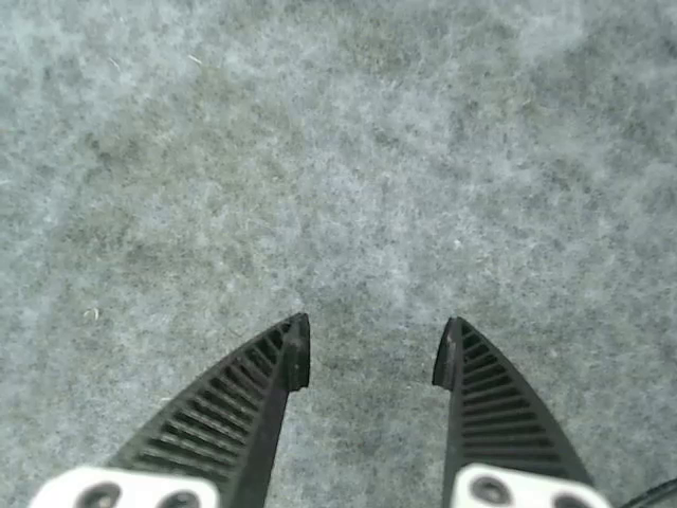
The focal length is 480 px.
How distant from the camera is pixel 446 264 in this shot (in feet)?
0.45

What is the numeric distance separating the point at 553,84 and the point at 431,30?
0.04 meters

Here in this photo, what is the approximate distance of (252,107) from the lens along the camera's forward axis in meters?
0.14

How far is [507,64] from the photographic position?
5.66 inches

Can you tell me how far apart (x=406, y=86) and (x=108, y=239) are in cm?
9.8

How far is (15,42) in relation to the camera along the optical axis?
144 mm

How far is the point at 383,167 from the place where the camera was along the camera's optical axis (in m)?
0.14

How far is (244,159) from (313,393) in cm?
7.1

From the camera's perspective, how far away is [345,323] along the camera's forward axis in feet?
0.45

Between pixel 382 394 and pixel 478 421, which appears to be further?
pixel 382 394

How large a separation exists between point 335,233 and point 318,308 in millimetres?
22

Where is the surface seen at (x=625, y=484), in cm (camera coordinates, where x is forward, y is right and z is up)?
(13.3, 7.7, -6.4)

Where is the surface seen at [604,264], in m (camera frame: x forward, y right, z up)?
(0.139, 0.074, -0.003)

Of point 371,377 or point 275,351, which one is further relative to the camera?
point 371,377

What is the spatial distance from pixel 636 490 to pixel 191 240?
0.14 metres

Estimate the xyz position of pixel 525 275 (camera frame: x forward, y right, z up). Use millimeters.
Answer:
(138, 51, -6)

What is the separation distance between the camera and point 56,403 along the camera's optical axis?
0.441ft

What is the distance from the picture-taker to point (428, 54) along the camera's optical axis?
5.67 inches

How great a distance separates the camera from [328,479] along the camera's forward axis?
5.19 inches

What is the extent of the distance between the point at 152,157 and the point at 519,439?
0.397ft

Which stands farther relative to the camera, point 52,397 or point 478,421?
point 52,397
